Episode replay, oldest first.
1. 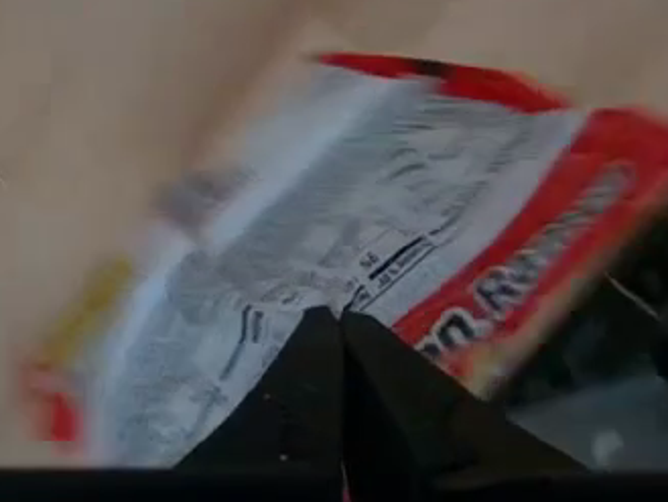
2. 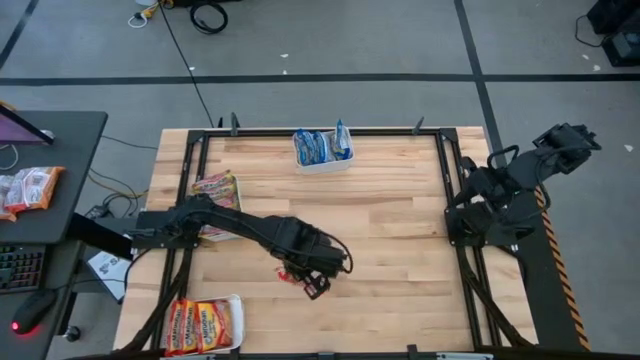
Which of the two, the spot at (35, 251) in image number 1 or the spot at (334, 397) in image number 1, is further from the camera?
the spot at (35, 251) in image number 1
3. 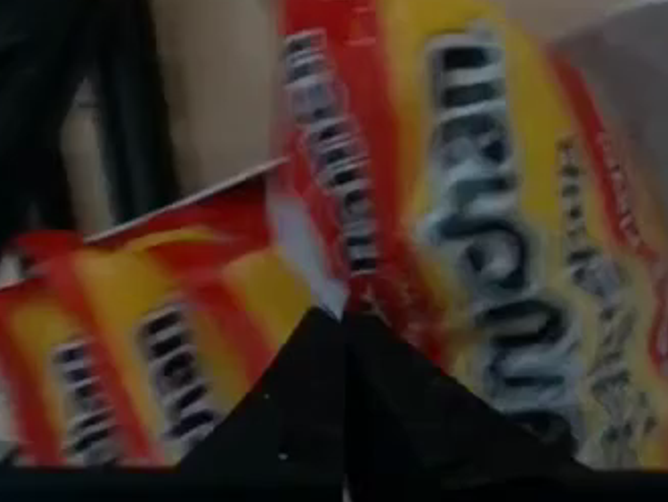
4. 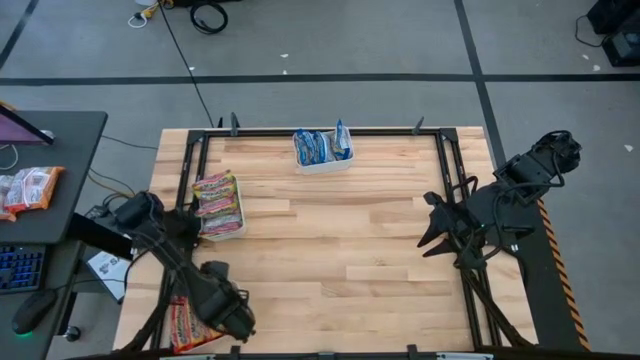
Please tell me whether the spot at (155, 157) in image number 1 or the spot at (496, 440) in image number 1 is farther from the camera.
the spot at (155, 157) in image number 1
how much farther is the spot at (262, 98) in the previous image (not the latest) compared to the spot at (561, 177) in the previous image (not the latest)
5.0 in
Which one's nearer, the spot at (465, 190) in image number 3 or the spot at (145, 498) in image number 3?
the spot at (145, 498) in image number 3
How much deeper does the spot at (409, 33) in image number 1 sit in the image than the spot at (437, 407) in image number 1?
8.1 in
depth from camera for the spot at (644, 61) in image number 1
12.1 in
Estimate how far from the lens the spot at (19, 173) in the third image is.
6.9 in
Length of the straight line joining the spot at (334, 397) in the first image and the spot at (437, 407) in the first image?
0.4 in
